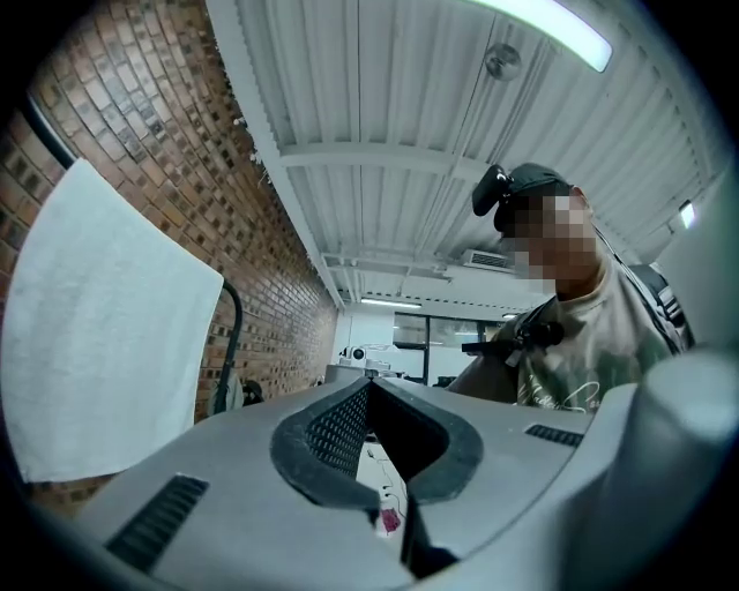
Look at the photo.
1. What distance is the point at (356, 142) from the camera at?
~111 centimetres
2. What's the distance to the point at (453, 170) from the camera position?
~102 centimetres
3. i need the depth for the point at (256, 203)
~94 centimetres
